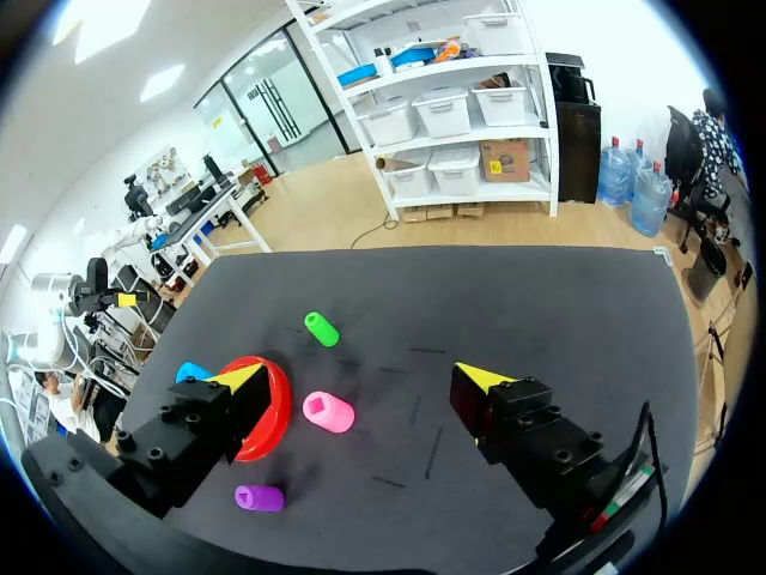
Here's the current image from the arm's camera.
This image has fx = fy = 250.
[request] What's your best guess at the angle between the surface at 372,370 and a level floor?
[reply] 0°
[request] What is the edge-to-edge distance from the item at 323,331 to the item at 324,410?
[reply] 9 cm
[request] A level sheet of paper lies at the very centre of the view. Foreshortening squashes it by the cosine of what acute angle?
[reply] 45°
